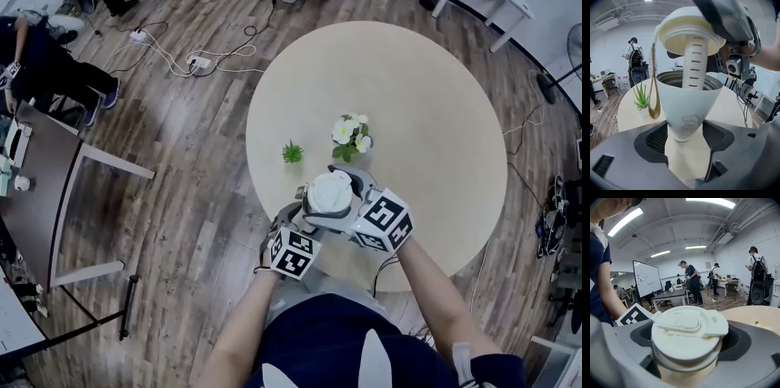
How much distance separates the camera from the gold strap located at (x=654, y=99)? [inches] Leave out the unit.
10.9
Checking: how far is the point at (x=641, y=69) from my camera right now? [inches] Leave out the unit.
43.9
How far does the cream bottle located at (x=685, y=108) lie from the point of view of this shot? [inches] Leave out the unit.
1.8
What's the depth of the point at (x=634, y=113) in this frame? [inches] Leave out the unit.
7.3
